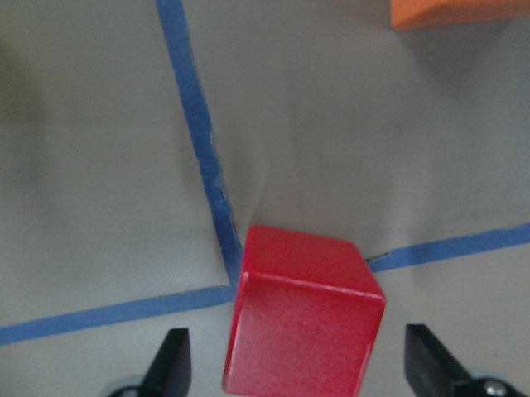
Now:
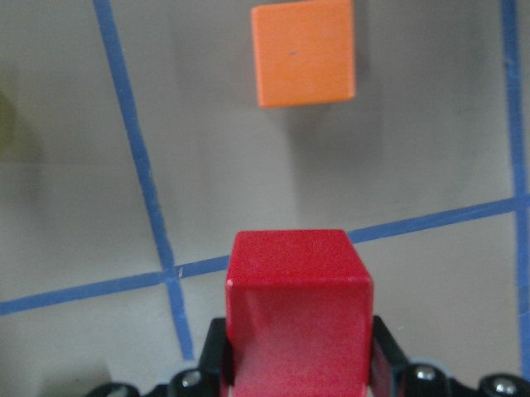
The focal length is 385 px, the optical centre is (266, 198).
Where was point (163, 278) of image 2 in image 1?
[230, 295]
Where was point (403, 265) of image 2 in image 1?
out of view
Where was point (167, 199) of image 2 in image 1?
[238, 179]
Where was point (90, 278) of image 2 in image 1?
[123, 295]
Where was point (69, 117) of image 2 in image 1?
[83, 50]
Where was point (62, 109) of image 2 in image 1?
[72, 36]
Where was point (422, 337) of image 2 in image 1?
out of view
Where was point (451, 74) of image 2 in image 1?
out of view
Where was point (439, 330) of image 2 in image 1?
out of view
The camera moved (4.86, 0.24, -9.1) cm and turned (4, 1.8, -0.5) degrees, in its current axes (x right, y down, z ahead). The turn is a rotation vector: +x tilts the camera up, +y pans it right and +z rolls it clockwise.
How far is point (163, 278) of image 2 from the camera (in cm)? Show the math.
In image 1: (230, 295)
Lens distortion: small
Corrected for the turn = (230, 295) rotated by (-4, -1.8, 0.5) degrees = (216, 324)
Disparity in x = 216 − 163 = 53 px
Pixels from centre = 216 − 266 = -50 px
Depth = (focal length × move right − pixels from centre × move ahead) / disparity = (385 × 4.86 − (-50) × (-9.1)) / 53 = (1871.1 − 455) / 53 = 1416.1 / 53 = 26.7 cm
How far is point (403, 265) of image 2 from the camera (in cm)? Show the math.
In image 1: out of view, so can't triangulate
Depth by eye ≈ 27.0 cm
